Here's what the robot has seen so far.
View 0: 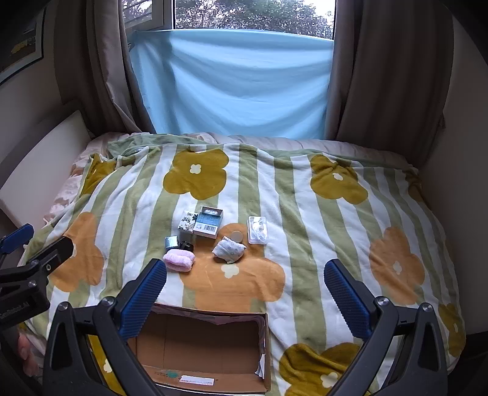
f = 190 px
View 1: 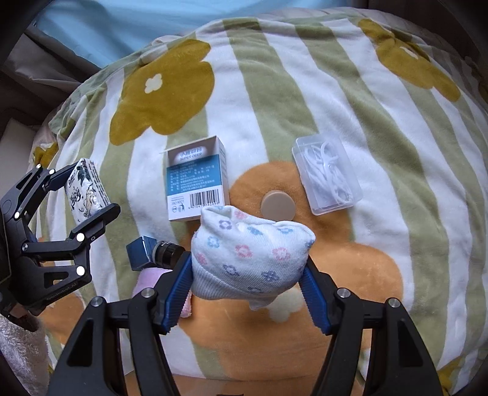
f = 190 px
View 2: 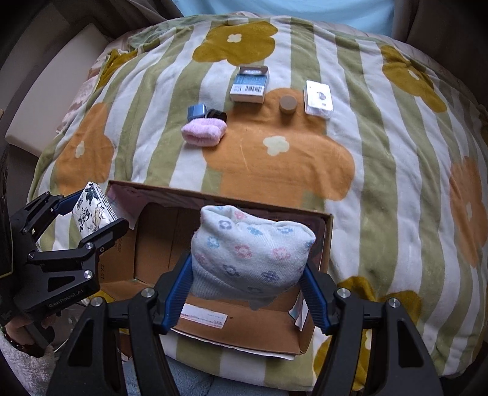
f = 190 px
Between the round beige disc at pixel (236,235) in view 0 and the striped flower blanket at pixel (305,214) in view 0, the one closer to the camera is the round beige disc.
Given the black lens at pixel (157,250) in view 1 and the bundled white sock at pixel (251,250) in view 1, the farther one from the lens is the black lens.
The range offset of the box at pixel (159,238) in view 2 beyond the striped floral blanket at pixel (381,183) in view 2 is 2.2 inches.
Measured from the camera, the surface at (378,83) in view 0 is 21.7 inches away.
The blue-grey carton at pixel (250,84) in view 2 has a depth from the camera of 12.3 inches.
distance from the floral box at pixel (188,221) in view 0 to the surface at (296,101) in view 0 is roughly 33.6 inches
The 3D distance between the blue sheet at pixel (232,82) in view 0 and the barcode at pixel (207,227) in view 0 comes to 31.0 inches.
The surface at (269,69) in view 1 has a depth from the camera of 10.3 inches.
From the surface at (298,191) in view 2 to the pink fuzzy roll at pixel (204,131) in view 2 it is 7.6 inches.
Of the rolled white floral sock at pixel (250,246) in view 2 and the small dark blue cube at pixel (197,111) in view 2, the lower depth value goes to the rolled white floral sock.
